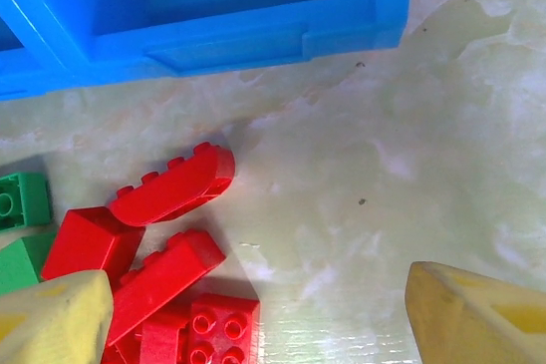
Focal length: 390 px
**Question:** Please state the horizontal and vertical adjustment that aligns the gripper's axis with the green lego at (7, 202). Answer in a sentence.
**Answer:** Aligning the claw with the green lego at (7, 202) in gripper coordinates takes 14.7 cm to the left and 6.2 cm down.

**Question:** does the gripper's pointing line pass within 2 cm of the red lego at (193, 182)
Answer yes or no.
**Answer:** No.

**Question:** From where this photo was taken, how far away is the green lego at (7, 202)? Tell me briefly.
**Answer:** Close to 23.0 cm.

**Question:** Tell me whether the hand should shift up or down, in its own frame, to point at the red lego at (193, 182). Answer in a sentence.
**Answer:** In the gripper's own frame, the vertical direction toward the red lego at (193, 182) is down.

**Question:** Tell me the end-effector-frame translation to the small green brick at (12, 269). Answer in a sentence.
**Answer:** Move 13.0 cm to the left, 8.1 cm down and 8.7 cm forward.

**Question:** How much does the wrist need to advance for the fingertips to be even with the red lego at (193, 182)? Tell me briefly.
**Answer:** 9.1 cm more.

